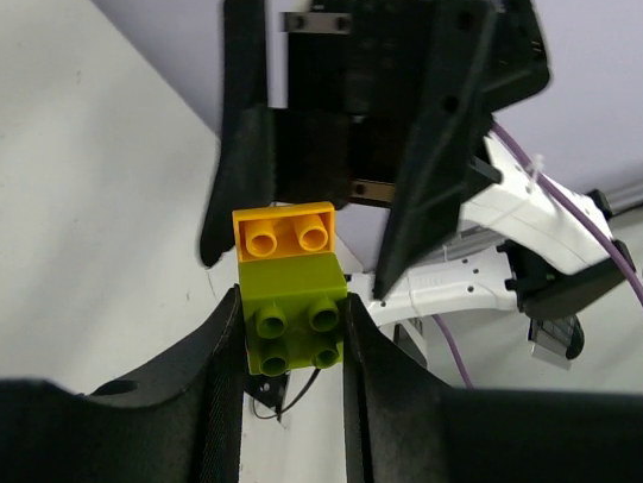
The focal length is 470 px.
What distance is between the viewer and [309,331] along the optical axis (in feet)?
0.350

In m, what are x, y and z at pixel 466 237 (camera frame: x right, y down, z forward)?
(0.251, -0.007, 0.809)

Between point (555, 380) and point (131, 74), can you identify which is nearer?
point (131, 74)

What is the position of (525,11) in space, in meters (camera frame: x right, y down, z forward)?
(0.107, -0.121, 0.244)

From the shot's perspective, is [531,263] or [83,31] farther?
[83,31]

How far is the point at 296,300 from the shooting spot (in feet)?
0.433

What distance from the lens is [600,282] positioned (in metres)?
0.453

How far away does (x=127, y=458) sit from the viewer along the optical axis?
0.031 meters

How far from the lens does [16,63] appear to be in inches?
18.41

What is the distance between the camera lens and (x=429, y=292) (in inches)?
21.28

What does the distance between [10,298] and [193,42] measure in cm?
41.6

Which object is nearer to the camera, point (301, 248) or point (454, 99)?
point (301, 248)

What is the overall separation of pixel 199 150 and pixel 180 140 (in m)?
0.036

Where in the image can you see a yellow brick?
(285, 232)

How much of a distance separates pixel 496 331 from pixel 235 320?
49.84 inches

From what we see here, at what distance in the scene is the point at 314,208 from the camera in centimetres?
14.3

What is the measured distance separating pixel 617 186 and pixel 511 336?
1.922 ft

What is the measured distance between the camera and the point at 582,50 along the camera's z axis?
2.047ft
